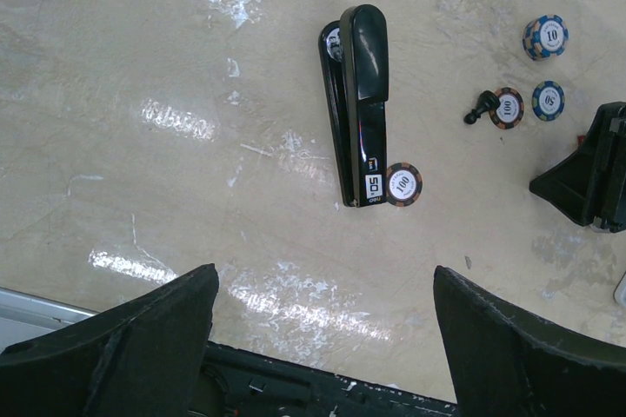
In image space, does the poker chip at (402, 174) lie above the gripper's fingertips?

yes

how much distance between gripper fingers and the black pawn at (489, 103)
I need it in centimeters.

about 27.2 centimeters

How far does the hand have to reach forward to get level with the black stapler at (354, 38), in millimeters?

about 168 millimeters

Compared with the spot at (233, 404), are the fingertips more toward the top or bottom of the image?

top

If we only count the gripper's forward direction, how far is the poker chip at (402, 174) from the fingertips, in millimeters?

about 169 millimeters

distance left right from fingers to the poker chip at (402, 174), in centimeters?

6.0 centimeters to the right

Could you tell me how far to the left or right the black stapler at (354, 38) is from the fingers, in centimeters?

1.4 centimeters to the right

